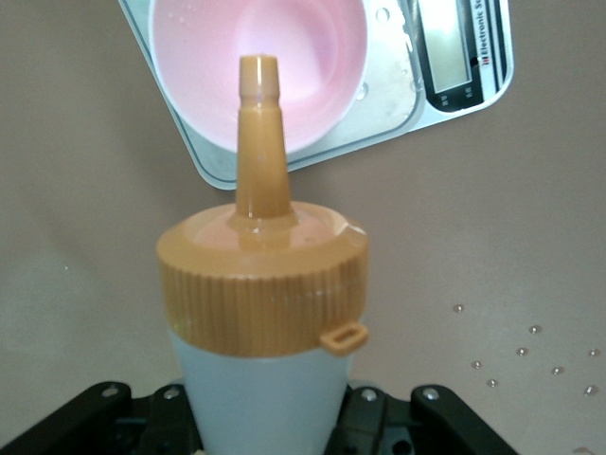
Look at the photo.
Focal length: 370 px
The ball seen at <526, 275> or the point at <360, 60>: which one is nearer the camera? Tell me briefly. I don't see any ball in this image.
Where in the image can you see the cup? <313, 48>
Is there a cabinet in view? No
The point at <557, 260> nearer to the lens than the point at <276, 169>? No
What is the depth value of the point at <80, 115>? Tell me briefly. Its depth is about 26.3 cm.
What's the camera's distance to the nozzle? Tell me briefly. I'd estimate 9.5 cm.
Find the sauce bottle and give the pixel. <259, 284>
